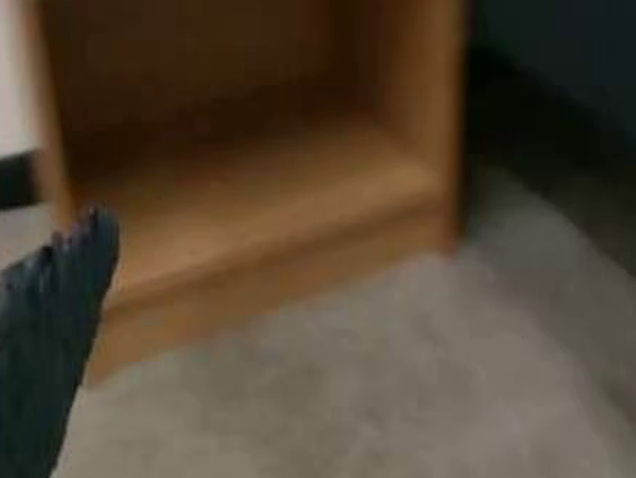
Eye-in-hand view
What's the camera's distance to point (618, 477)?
Approx. 545 mm

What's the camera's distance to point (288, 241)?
Approx. 692 mm

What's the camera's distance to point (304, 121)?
Approx. 846 mm

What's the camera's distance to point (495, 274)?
Approx. 740 mm

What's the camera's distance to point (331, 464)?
Approx. 578 mm

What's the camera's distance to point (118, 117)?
Approx. 866 mm

